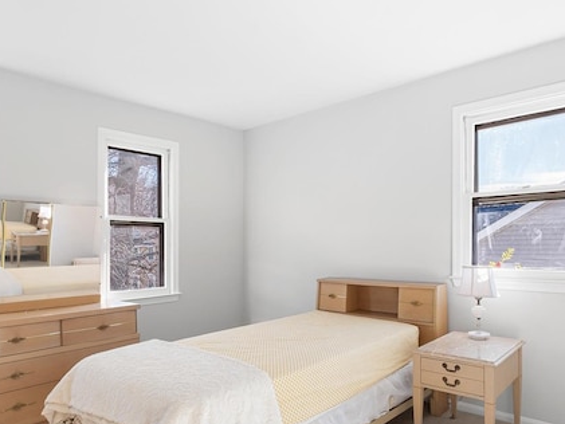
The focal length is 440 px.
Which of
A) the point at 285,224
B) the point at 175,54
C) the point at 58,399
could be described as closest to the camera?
the point at 58,399

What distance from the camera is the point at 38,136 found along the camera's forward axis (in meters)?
3.62

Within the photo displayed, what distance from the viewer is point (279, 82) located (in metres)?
3.75

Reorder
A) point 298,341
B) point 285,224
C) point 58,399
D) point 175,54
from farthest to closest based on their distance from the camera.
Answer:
point 285,224
point 175,54
point 298,341
point 58,399

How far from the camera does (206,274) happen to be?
4.67m

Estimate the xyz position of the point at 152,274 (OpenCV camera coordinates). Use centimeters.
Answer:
(-128, 63, 436)

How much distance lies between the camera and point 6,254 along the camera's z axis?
334 centimetres

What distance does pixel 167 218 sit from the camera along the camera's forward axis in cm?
444

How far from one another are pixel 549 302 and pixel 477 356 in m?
0.82

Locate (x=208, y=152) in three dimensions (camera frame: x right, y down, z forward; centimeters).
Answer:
(-78, -62, 481)

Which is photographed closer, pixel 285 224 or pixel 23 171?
pixel 23 171

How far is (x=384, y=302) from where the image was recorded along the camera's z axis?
3.69 metres

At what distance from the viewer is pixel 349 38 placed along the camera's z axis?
2.95 meters

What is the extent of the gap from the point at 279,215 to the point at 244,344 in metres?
2.31

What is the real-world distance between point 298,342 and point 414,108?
220 cm

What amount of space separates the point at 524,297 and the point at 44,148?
381 cm

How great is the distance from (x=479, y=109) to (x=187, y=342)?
8.66 ft

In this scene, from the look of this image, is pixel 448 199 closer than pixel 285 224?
Yes

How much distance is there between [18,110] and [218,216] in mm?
2018

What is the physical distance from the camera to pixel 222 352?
2.34m

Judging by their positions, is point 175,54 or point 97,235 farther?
point 97,235

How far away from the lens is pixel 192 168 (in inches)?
182

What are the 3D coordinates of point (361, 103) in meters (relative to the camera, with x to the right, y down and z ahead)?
(0.73, -0.97, 4.04)
